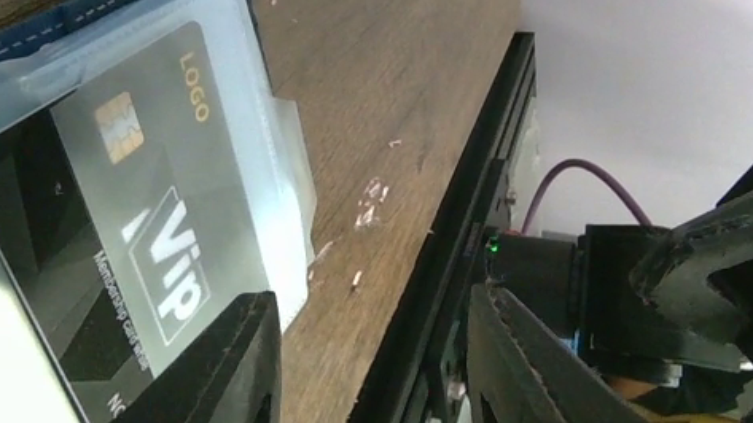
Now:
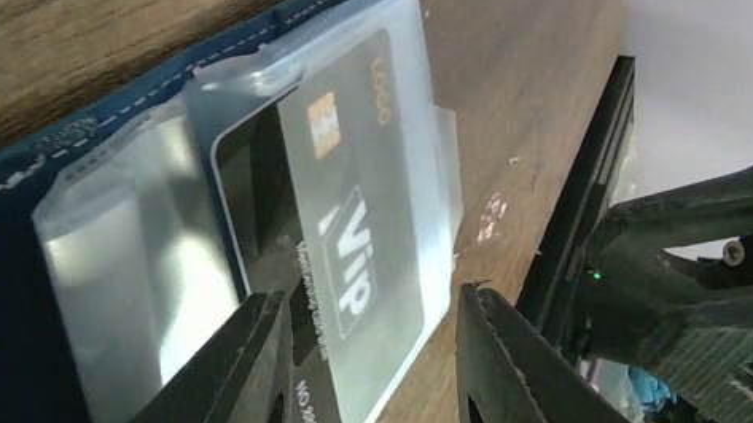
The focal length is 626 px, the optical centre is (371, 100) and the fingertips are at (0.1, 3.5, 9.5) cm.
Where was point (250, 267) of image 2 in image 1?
[28, 284]
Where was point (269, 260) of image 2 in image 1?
[55, 274]
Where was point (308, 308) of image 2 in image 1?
[117, 318]
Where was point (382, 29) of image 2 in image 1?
[192, 22]
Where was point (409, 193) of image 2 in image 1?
[244, 188]
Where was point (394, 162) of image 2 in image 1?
[219, 159]
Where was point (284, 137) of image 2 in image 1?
[63, 144]
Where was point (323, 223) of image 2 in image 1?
[128, 229]
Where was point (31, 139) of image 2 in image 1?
out of view
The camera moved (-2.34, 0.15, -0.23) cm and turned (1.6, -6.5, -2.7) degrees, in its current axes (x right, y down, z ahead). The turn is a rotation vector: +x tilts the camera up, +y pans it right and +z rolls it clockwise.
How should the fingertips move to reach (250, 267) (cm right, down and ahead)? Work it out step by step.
Same point in image 1: (28, 284)
Lens distortion: small
With the camera's turn undone = (28, 284) rotated by (-1.6, 6.5, 2.7) degrees = (105, 279)
Shift in x = 105 - 250 = -145 px
Pixels from centre = 105 - 371 = -266 px
Depth = (focal length × move right - pixels from centre × move ahead) / shift = (626 × (-2.34) - (-266) × (-0.23)) / (-145) = (-1464.84 - 61.18) / (-145) = -1526.02 / (-145) = 10.5 cm
Right of the camera = (x - centre x) × depth / focal length = (250 - 371) × 10.5 / 626 = -2.0 cm
Down from the camera = (y - centre y) × depth / focal length = (267 - 100) × 10.5 / 626 = 2.8 cm
Offset = (right, down, depth) - fingertips = (-2.0, 2.8, 10.5) - (0.1, 3.5, 9.5) = (-2.1, -0.7, 1.0) cm
Between the fingers? maybe
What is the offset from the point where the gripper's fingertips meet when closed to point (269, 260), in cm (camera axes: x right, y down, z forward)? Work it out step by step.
Same point in image 1: (55, 274)
Lens distortion: small
With the camera's turn undone = (55, 274) rotated by (-1.6, 6.5, 2.7) degrees = (130, 271)
Shift in x = 130 - 269 = -139 px
Pixels from centre = 130 - 371 = -241 px
Depth = (focal length × move right - pixels from centre × move ahead) / shift = (626 × (-2.34) - (-241) × (-0.23)) / (-139) = (-1464.84 - 55.43) / (-139) = -1520.27 / (-139) = 10.9 cm
Right of the camera = (x - centre x) × depth / focal length = (269 - 371) × 10.9 / 626 = -1.8 cm
Down from the camera = (y - centre y) × depth / focal length = (260 - 100) × 10.9 / 626 = 2.8 cm
Offset = (right, down, depth) - fingertips = (-1.8, 2.8, 10.9) - (0.1, 3.5, 9.5) = (-1.9, -0.7, 1.4) cm
Between the fingers? no
